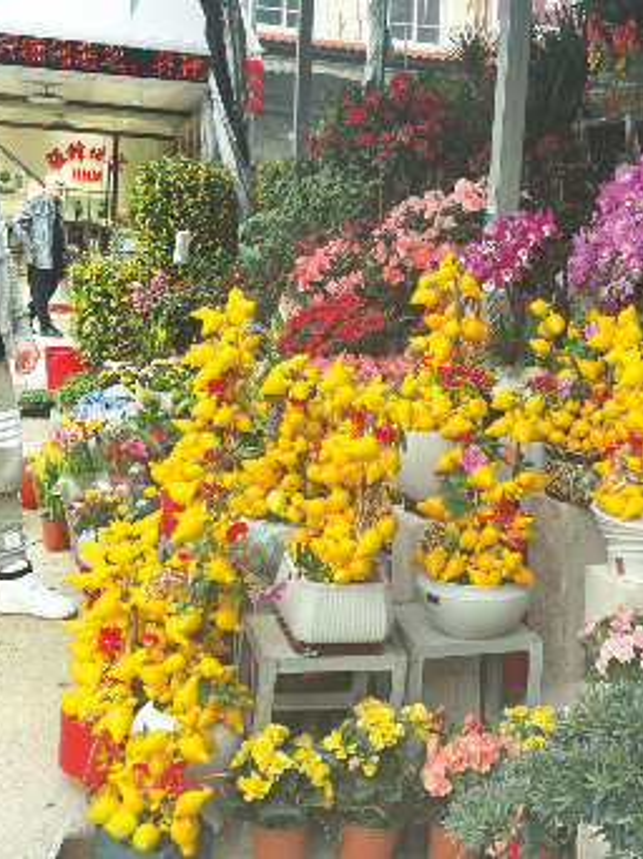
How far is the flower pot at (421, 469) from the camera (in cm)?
285.0
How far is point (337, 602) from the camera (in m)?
2.19
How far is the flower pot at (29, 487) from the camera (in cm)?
496.5
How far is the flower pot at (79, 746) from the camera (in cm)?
237.7
